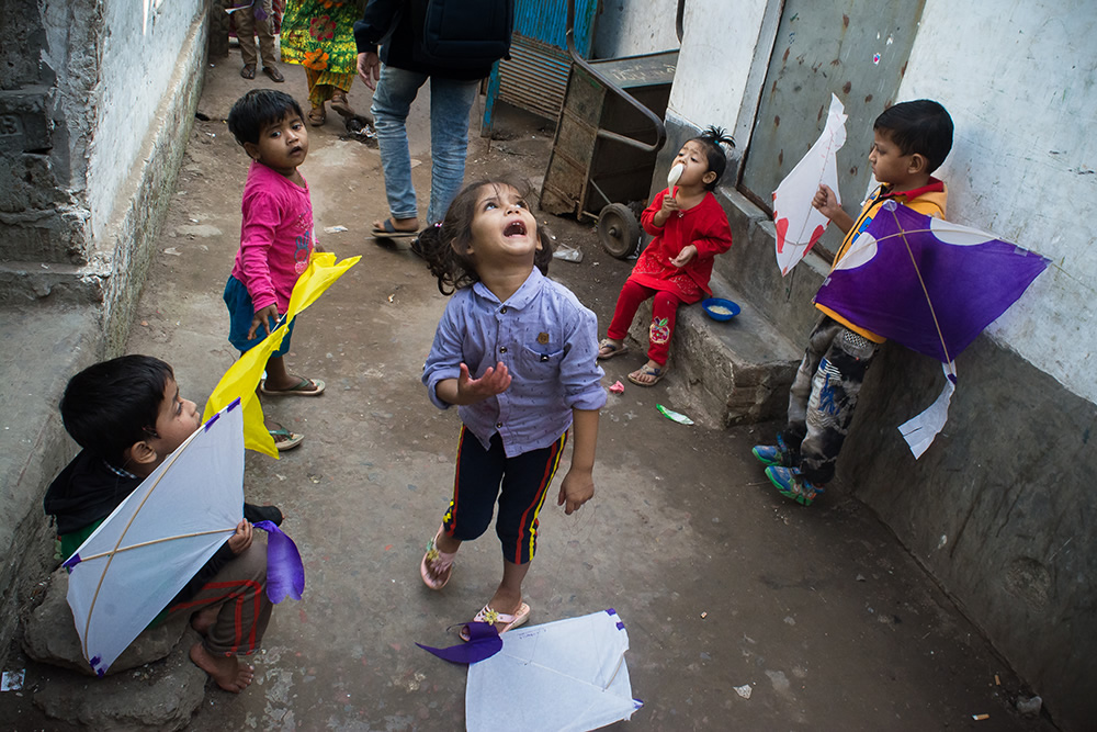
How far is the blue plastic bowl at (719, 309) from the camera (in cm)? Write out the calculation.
Endpoints: (701, 307), (740, 311)
Real size ≈ 18.7 cm
Apparent size = sqrt((740 - 701)^2 + (311 - 307)^2) = 39 px
Focal length ≈ 800 px
Depth = focal length * real size / apparent size = 800 * 18.7 / 39 = 383.6 cm
